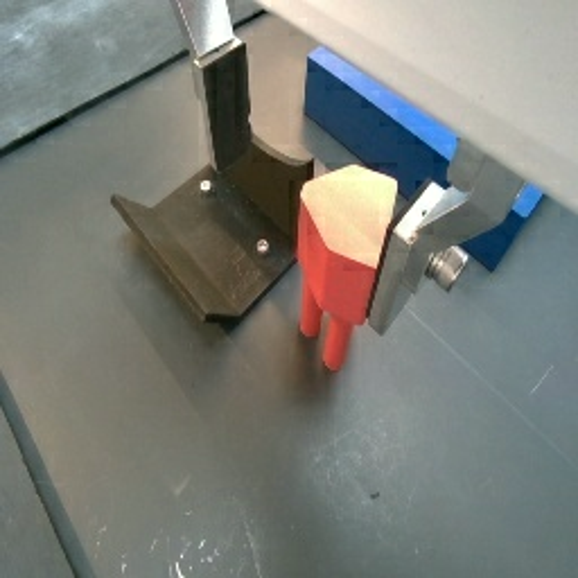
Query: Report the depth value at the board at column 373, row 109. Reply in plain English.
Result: Depth: 12.5 inches.
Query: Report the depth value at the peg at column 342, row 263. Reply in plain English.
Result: Depth: 6.9 inches.
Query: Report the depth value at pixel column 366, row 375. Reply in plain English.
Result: Depth: 10.0 inches.
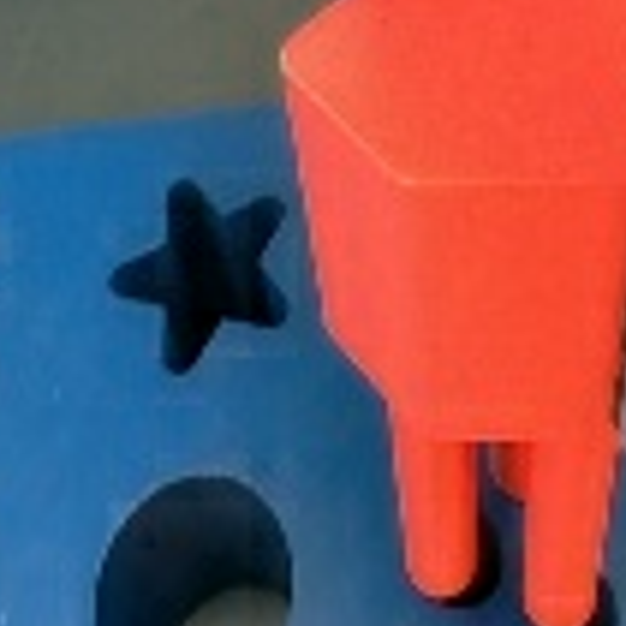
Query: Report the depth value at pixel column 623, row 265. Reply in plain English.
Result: Depth: 5.0 inches.
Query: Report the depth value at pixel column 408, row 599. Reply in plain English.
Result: Depth: 7.9 inches.
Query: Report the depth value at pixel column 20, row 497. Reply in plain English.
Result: Depth: 8.8 inches.
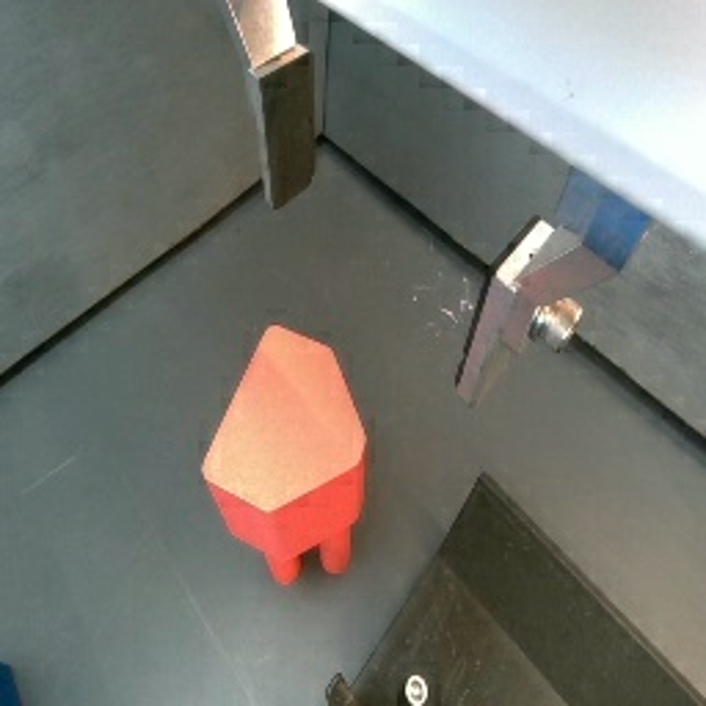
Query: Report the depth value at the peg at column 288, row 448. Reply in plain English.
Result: Depth: 5.7 inches.
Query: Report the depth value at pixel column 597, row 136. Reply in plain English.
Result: Depth: 2.6 inches.
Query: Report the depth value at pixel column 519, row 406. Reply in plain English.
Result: Depth: 10.6 inches.
